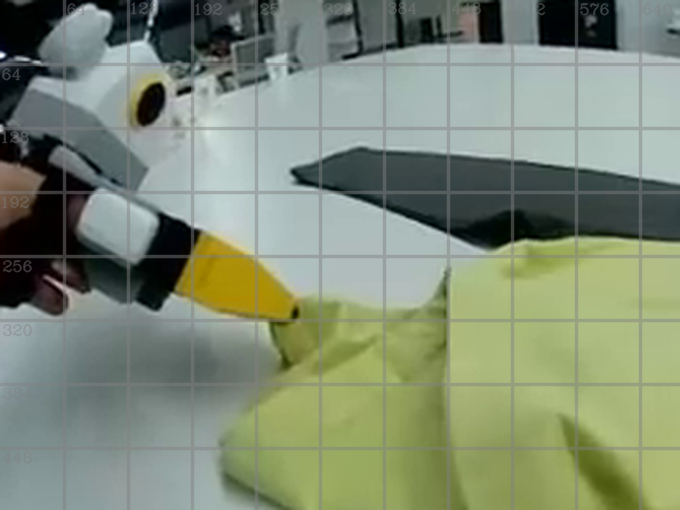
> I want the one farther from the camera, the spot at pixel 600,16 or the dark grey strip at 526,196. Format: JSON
{"result": "spot at pixel 600,16"}
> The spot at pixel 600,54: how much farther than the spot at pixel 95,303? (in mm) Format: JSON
{"result_mm": 647}
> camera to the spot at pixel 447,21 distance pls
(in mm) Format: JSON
{"result_mm": 5514}
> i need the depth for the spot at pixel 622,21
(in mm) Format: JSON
{"result_mm": 2175}
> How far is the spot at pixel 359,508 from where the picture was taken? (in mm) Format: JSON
{"result_mm": 144}
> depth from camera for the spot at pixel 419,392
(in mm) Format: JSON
{"result_mm": 162}
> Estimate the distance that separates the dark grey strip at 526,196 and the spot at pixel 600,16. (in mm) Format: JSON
{"result_mm": 2378}
